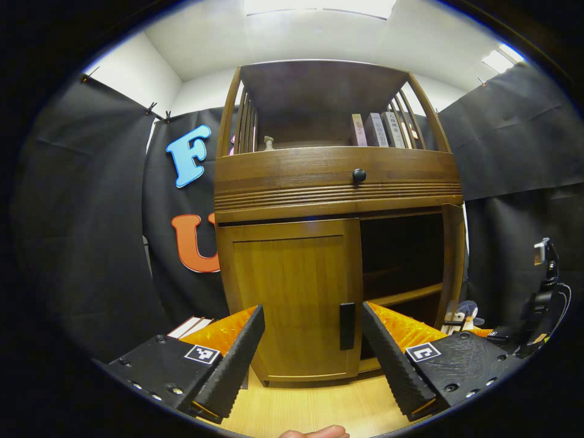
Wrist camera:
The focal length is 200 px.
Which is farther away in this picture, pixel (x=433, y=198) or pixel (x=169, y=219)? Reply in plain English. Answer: Of pixel (x=433, y=198) and pixel (x=169, y=219), the more distant from the viewpoint is pixel (x=169, y=219).
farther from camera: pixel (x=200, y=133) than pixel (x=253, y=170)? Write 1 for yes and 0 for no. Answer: 1
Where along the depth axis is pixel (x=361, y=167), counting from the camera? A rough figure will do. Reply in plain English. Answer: Along the camera's viewing axis, pixel (x=361, y=167) is 34 cm out.
